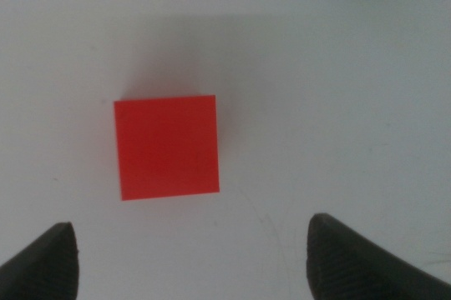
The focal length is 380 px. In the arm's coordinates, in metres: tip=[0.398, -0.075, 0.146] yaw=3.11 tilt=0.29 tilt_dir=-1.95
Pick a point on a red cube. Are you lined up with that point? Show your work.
Red cube: pixel (166, 146)
Where the gripper would land: (181, 195)
Error right in the picture ≈ -0.007 m
Error up in the picture ≈ 0.024 m
Picture right, in the arm's axes = (cos(yaw), sin(yaw)) = (cos(3.11), sin(3.11)) = (-1.000, 0.032)
Picture up, in the arm's axes = (-sin(yaw), cos(yaw)) = (-0.032, -1.000)
Move = error right × picture right + error up × picture up = -0.007 × (-1.000, 0.032) + 0.024 × (-0.032, -1.000) = (0.006, -0.024) m
Target = tip + move = (0.398, -0.075) + (0.006, -0.024) = (0.404, -0.099) m
Distance to move = √(0.006² + (-0.024)²) = 0.025 m
Lined up (within 0.02 m)? 0.025 ≥ 0.02, so no
